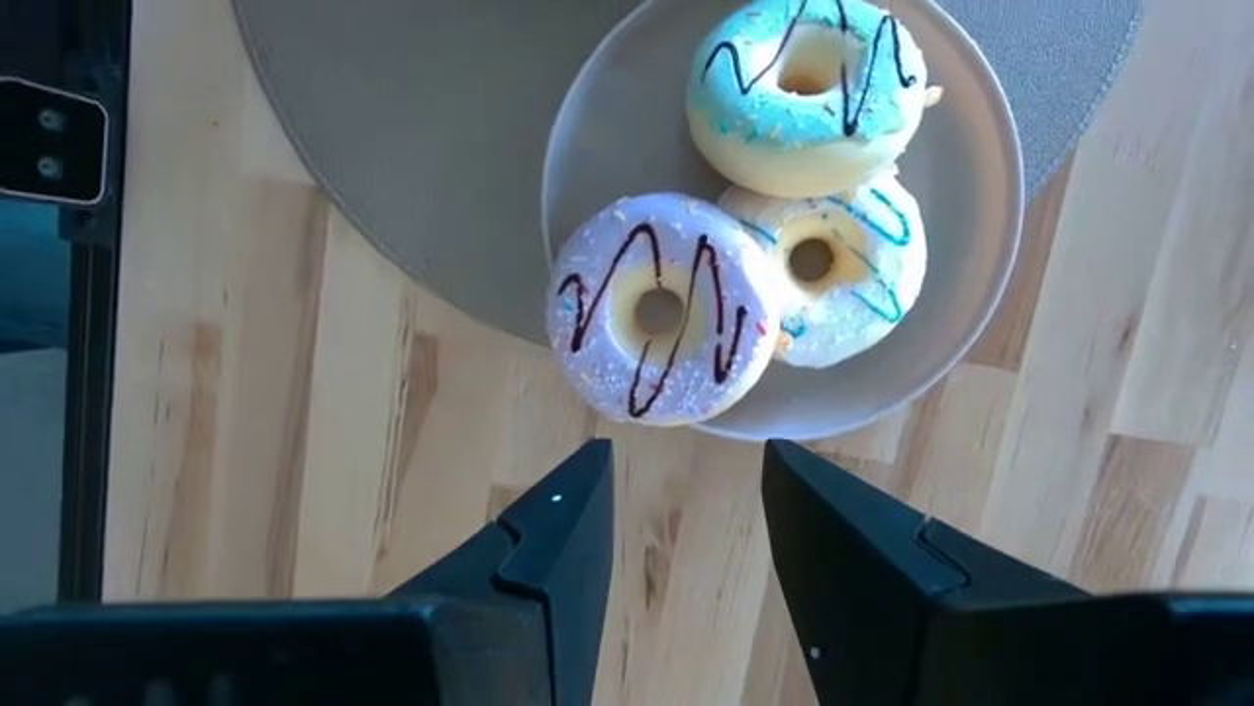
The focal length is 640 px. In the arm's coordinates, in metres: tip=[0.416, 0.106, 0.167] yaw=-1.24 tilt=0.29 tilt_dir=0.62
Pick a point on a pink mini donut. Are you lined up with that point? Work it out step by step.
Pink mini donut: pixel (663, 310)
Where the gripper would land: (693, 384)
Offset right in the image ~ -0.011 m
Offset up in the image ~ 0.025 m
Image right, in the arm's axes = (cos(yaw), sin(yaw)) = (cos(-1.24), sin(-1.24)) = (0.325, -0.946)
Image up, in the arm's axes = (-sin(yaw), cos(yaw)) = (0.946, 0.325)
Move = offset right * image right + offset up * image up = -0.011 * (0.325, -0.946) + 0.025 * (0.946, 0.325) = (0.020, 0.019) m
New position = tip + move = (0.416, 0.106) + (0.020, 0.019) = (0.436, 0.125) m
Distance to move = sqrt(0.020**2 + 0.019**2) = 0.028 m
Lined up (within 0.02 m)? 0.028 >= 0.02, so no
